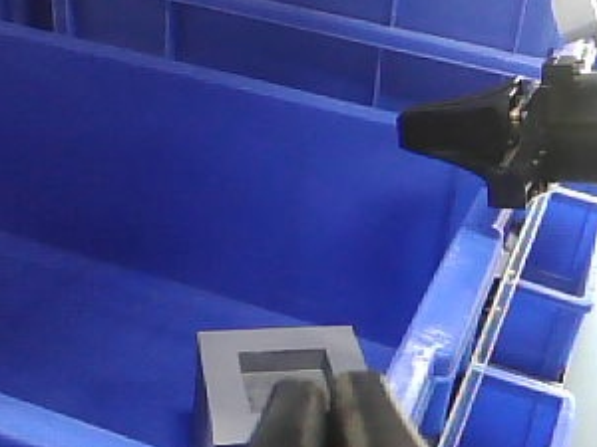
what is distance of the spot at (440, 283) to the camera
0.440 metres
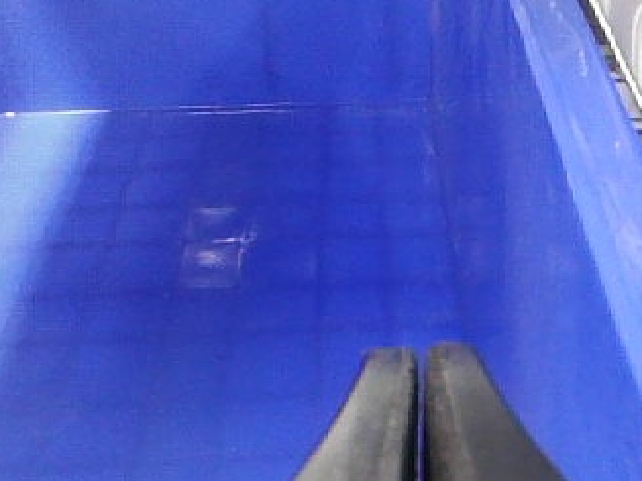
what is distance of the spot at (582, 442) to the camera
0.188 metres
